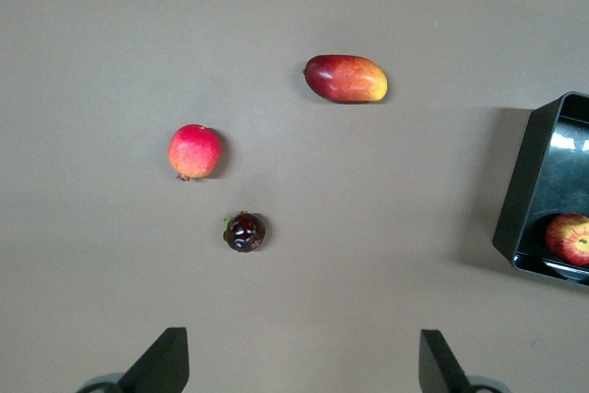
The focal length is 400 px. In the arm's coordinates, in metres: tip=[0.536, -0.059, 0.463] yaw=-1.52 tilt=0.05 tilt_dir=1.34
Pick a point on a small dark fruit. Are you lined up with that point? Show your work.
Small dark fruit: pixel (243, 231)
Where the gripper would land: (336, 218)
Offset right in the image ≈ -0.140 m
Offset up in the image ≈ -0.011 m
Image right, in the arm's axes = (cos(yaw), sin(yaw)) = (cos(-1.52), sin(-1.52)) = (0.051, -0.999)
Image up, in the arm's axes = (-sin(yaw), cos(yaw)) = (0.999, 0.051)
Move = offset right × image right + offset up × image up = -0.140 × (0.051, -0.999) + (-0.011) × (0.999, 0.051) = (-0.018, 0.139) m
New position = tip + move = (0.536, -0.059) + (-0.018, 0.139) = (0.518, 0.080) m
Length of the move = √((-0.018)² + 0.139²) = 0.140 m
Lined up (within 0.02 m)? 0.140 ≥ 0.02, so no
